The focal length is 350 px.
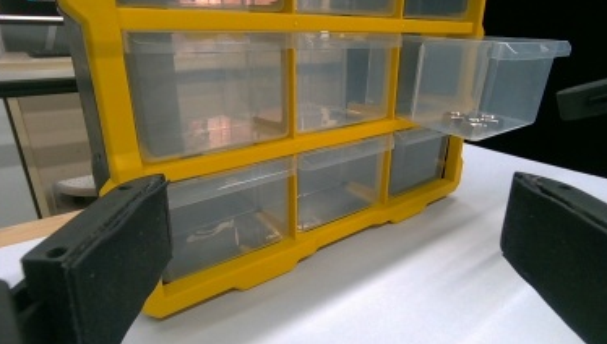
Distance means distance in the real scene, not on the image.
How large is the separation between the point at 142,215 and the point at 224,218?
0.667 ft

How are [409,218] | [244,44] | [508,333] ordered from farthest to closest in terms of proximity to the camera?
[409,218] > [508,333] > [244,44]

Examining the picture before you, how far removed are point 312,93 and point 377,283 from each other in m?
0.172

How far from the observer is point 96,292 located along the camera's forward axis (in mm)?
63

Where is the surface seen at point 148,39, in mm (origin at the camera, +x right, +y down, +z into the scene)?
(-90, -76, 200)

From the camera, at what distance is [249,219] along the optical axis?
294mm

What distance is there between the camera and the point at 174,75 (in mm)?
220

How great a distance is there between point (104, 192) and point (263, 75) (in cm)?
13.4

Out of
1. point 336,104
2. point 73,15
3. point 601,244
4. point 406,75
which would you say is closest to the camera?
point 601,244

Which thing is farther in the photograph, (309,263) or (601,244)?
(309,263)

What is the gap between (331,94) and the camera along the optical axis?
308 mm

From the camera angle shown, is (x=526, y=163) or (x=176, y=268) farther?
(x=526, y=163)

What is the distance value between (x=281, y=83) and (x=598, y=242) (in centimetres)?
23.2

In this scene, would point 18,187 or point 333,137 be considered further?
point 18,187

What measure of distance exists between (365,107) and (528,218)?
262 millimetres

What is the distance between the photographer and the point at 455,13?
0.378 meters

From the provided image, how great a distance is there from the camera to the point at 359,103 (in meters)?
0.330

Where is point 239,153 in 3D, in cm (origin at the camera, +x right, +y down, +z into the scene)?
(-4.7, -1.4, 26.0)

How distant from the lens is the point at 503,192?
18.98 inches

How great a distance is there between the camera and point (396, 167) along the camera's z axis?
0.397 m

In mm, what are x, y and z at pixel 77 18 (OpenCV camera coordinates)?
(-118, -80, 178)

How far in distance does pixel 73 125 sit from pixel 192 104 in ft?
3.843

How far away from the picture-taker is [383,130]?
0.349 meters
